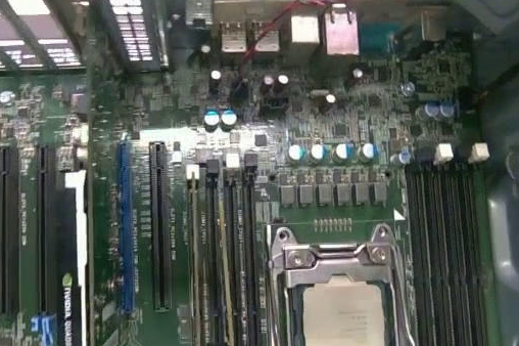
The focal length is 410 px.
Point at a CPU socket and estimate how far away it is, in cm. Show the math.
Pixel: (339, 329)
Endpoints: (270, 313), (406, 311)
Size in pixels = sqrt((406 - 270)^2 + (313 - 311)^2) = 136 px
True size ≈ 7.4 cm
Distance = focal length * true size / size in pixels = 410 * 7.4 / 136 = 22.3 cm
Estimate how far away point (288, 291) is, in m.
0.22
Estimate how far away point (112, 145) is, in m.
0.19
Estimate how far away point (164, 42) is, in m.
0.20
